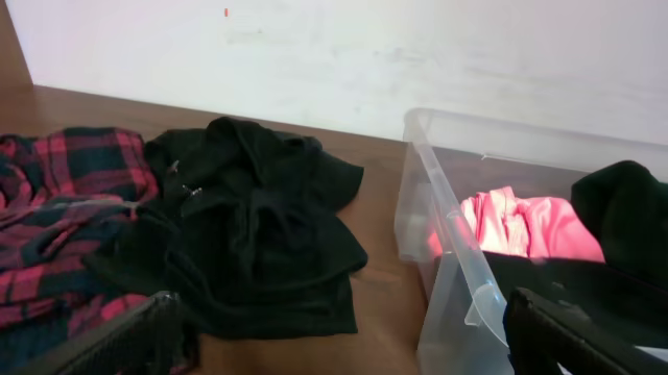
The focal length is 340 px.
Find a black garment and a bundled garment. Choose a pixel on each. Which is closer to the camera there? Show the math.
Black garment: at (242, 243), depth ≈ 27.8 cm
Bundled garment: at (75, 172), depth ≈ 33.0 cm
Comparison: 27.8 < 33.0
Closer to the camera: black garment
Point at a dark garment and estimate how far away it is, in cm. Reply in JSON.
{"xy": [618, 196], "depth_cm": 34.8}
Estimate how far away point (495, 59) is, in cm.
53.4
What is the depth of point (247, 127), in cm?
35.3
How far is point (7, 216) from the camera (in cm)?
26.8
